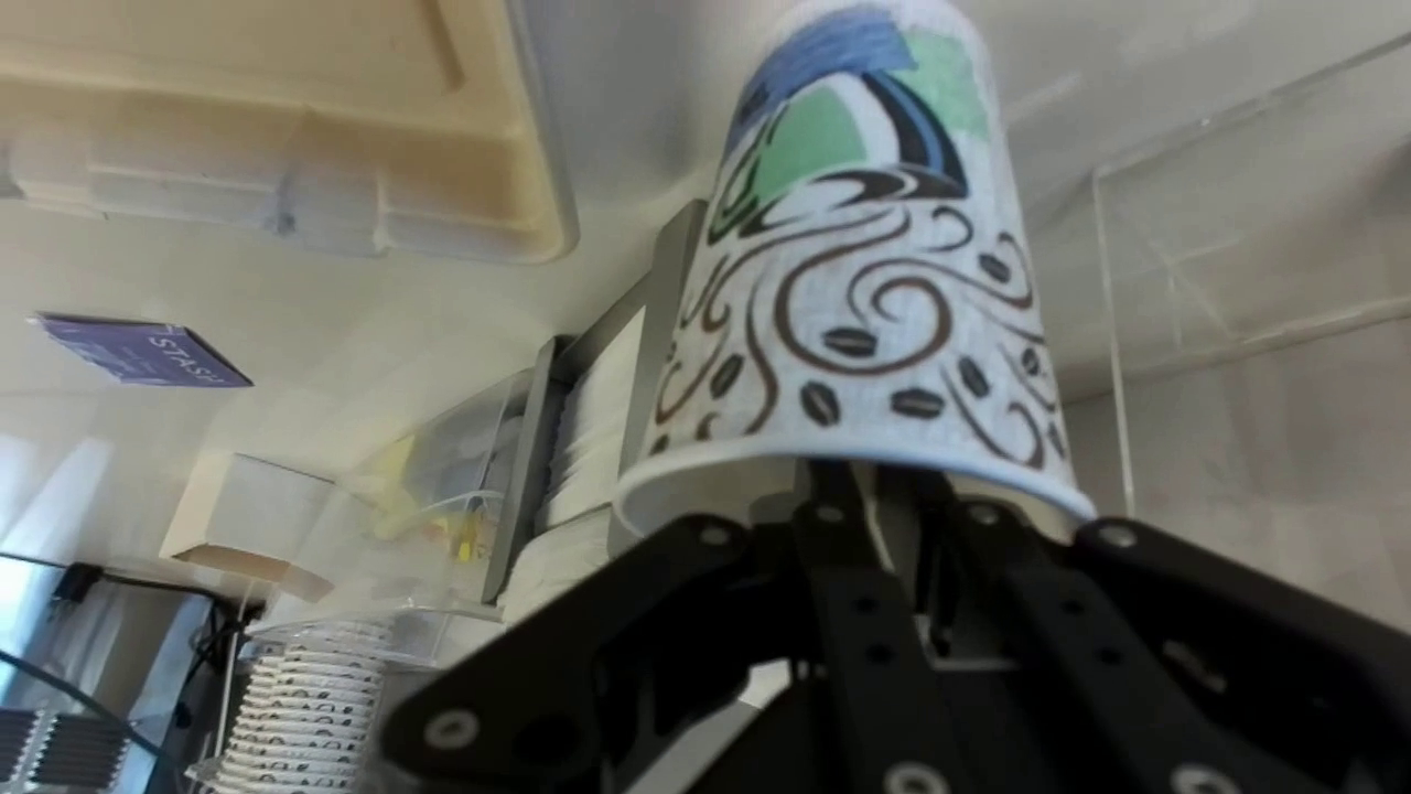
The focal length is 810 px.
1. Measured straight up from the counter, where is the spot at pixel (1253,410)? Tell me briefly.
Its height is 2.3cm.
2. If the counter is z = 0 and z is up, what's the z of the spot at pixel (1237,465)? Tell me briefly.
It's 4.1cm up.
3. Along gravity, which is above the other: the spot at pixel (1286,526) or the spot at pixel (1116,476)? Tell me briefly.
The spot at pixel (1286,526) is higher.
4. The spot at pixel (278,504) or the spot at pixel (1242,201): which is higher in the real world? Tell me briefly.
The spot at pixel (278,504) is higher.
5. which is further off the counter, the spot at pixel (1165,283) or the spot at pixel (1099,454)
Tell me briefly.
It's the spot at pixel (1099,454).
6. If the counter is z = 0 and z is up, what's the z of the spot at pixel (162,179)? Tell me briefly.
Its height is 2.6cm.
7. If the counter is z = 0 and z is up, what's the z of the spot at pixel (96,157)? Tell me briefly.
Its height is 2.2cm.
